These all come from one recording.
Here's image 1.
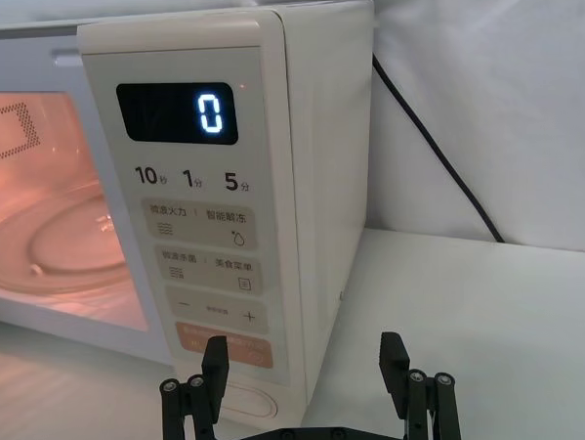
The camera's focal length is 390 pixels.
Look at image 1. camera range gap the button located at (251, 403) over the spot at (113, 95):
7.9 centimeters.
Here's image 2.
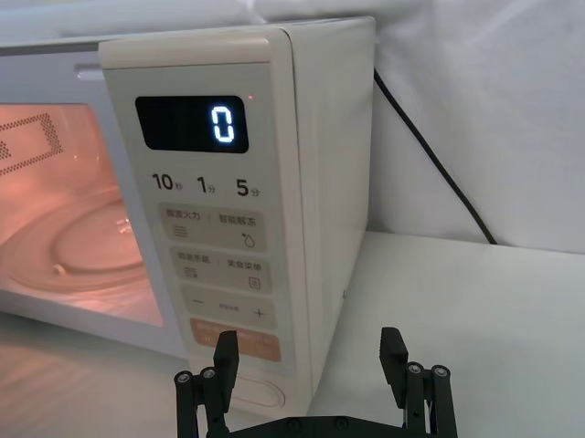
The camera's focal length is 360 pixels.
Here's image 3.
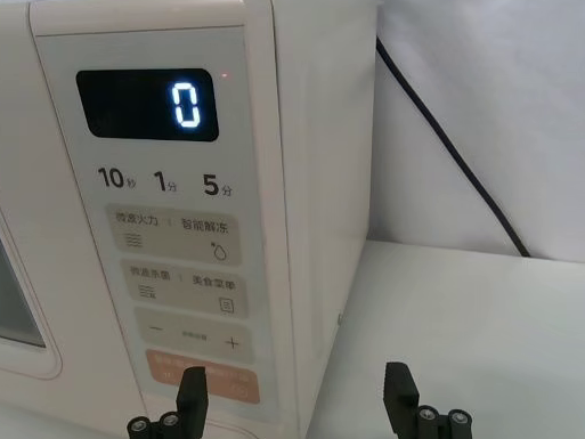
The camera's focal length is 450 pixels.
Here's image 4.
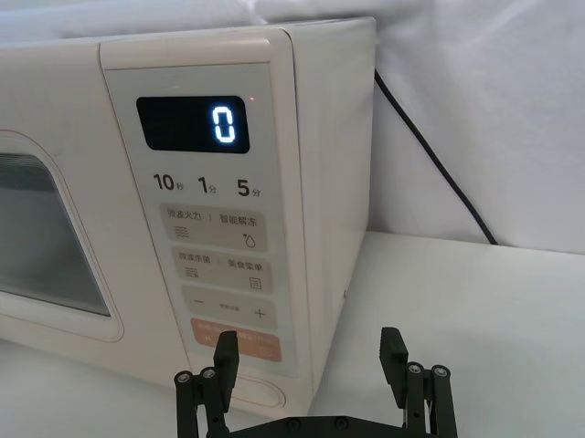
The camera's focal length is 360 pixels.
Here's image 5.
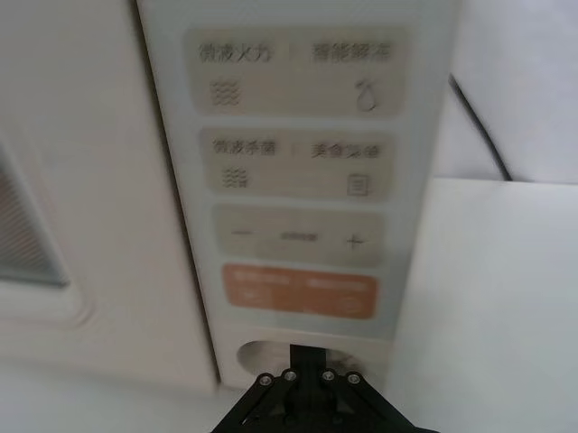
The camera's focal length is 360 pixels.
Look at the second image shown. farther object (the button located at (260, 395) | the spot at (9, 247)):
The spot at (9, 247).
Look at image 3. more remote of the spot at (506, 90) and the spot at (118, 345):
The spot at (506, 90).
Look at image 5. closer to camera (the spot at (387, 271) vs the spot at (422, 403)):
The spot at (387, 271).
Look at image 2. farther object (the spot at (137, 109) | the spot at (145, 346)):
The spot at (145, 346).
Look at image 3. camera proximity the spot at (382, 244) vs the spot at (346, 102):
The spot at (346, 102).
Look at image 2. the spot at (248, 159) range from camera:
15.4 centimeters.
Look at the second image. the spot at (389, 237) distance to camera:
47.7 centimeters.
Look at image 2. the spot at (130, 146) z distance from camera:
17.1 centimeters.
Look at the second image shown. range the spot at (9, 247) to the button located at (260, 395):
35.3 centimeters.
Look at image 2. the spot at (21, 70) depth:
16.9 centimeters.
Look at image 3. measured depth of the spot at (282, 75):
15.3 centimeters.
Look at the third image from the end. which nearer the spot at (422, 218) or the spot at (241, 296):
The spot at (241, 296).
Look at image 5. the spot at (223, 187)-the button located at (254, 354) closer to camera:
The spot at (223, 187).
